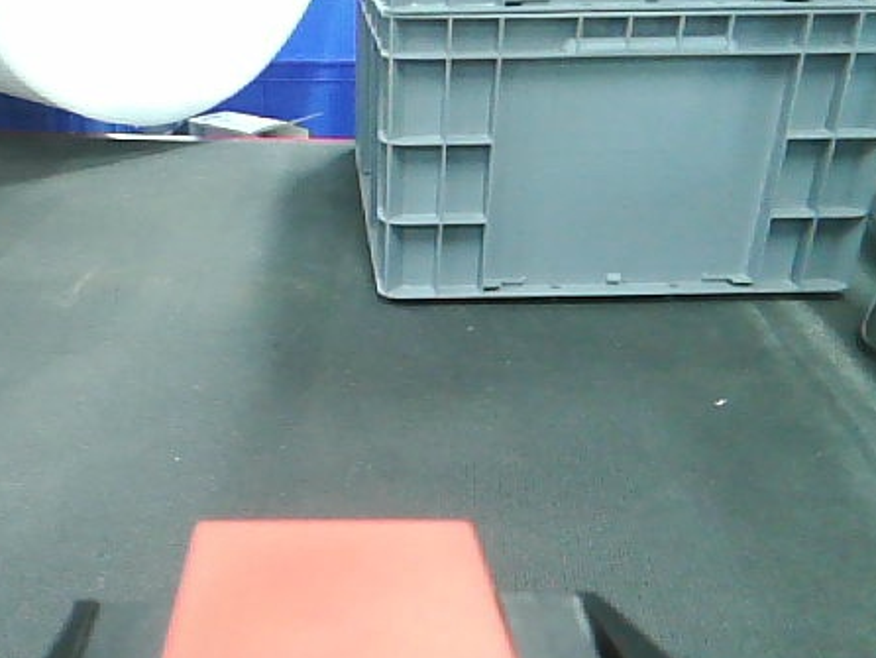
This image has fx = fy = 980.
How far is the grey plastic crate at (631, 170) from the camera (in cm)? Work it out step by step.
Physical size: about 22.4 cm
Edge pixels: (627, 293), (638, 14)
Size in pixels = sqrt((638 - 627)^2 + (293 - 14)^2) = 279 px
Distance from the camera = focal length * physical size / size in pixels = 980 * 22.4 / 279 = 78.7 cm
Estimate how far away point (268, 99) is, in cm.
167.1
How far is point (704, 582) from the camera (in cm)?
51.4
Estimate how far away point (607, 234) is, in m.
0.830
